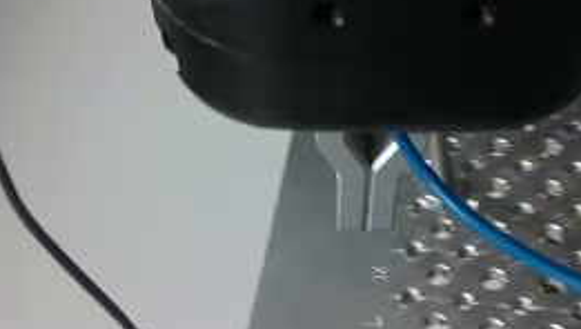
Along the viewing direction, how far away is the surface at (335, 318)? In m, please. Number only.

0.257

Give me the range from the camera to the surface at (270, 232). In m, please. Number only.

0.286

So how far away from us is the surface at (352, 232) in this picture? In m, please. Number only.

0.276

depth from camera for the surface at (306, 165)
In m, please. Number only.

0.301

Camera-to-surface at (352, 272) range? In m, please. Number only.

0.266

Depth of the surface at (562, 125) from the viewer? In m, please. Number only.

0.278

